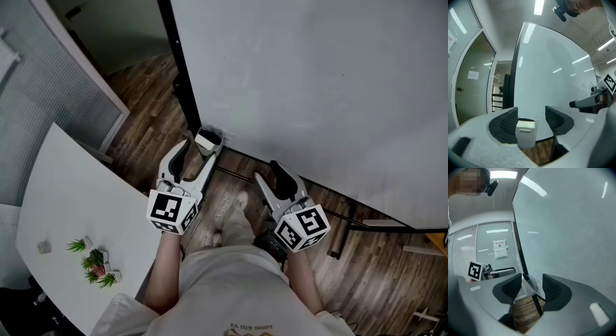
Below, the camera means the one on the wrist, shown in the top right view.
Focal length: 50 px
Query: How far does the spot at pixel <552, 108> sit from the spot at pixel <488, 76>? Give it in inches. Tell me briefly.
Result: roughly 67.0 in
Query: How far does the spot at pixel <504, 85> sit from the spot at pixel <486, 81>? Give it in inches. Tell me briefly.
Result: roughly 58.8 in
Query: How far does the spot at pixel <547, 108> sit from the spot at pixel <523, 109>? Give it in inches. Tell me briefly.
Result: roughly 4.8 in
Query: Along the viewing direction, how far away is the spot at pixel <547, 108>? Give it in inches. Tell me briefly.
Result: 3.3 in.
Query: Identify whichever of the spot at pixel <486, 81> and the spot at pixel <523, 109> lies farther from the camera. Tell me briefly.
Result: The farther one is the spot at pixel <486, 81>.
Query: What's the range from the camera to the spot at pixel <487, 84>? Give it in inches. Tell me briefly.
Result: Close to 44.2 in.
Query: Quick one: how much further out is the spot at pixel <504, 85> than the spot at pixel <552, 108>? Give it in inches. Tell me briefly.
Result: The spot at pixel <504, 85> is farther by 3.4 in.
